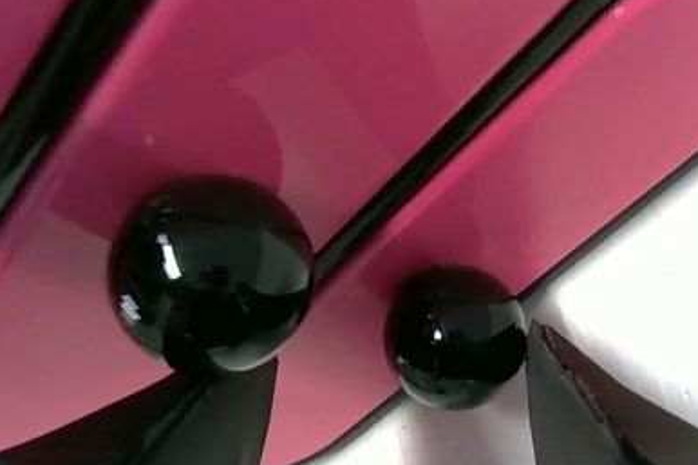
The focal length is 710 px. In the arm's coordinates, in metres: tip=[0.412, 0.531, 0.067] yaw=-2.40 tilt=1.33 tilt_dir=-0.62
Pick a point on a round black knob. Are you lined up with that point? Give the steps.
Round black knob: pixel (210, 268)
Going straight down, the gripper lands at: (401, 339)
Gap right in the image: about 0.016 m (measured in the arm's xy plane; from this camera angle, the point appears left of the landing spot)
Gap up in the image: about -0.004 m
Image right, in the arm's axes = (cos(yaw), sin(yaw)) = (cos(-2.40), sin(-2.40)) = (-0.737, -0.675)
Image up, in the arm's axes = (-sin(yaw), cos(yaw)) = (0.675, -0.737)
Move = gap right * image right + gap up * image up = 0.016 * (-0.737, -0.675) + (-0.004) * (0.675, -0.737) = (-0.014, -0.008) m
Goal = tip + move = (0.412, 0.531) + (-0.014, -0.008) = (0.398, 0.523) m
Length of the move = sqrt((-0.014)^2 + (-0.008)^2) = 0.016 m
Lined up (within 0.02 m)? 0.016 < 0.02, so yes
